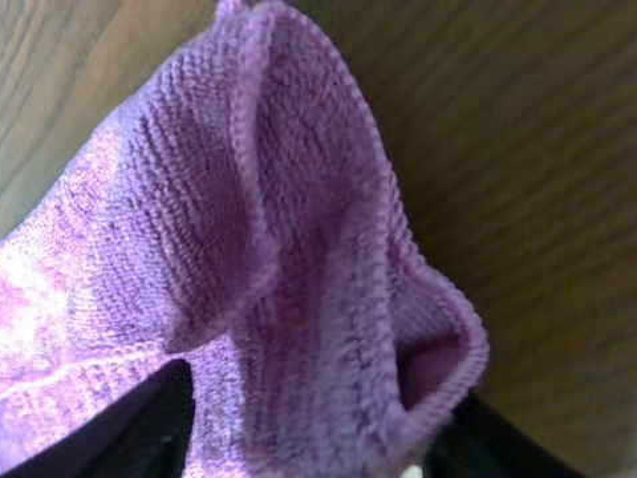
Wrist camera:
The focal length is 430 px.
- Could you estimate how far the spot at pixel (x=44, y=303) is from the camera? Tell me briefly.
- Around 5.6 inches.
- How far back from the lens is the spot at pixel (x=390, y=108)? Tell me briefly.
- The spot at pixel (x=390, y=108) sits about 3.5 inches away.
- Less than 3 inches from the camera: is that where the cloth at (x=190, y=211) is? Return a boolean.
- False
- Who is nearer to the camera, the spot at pixel (x=247, y=262) or the spot at pixel (x=450, y=24)? Tell me briefly.
- The spot at pixel (x=450, y=24) is nearer.
- Which one is closer to the lens, the spot at pixel (x=181, y=445) or the spot at pixel (x=13, y=94), in this image? Tell me briefly.
- The closer one is the spot at pixel (x=181, y=445).
- From this vantage point, how far off is the spot at pixel (x=623, y=190)? Tell me briefly.
- It's 2.9 inches away.
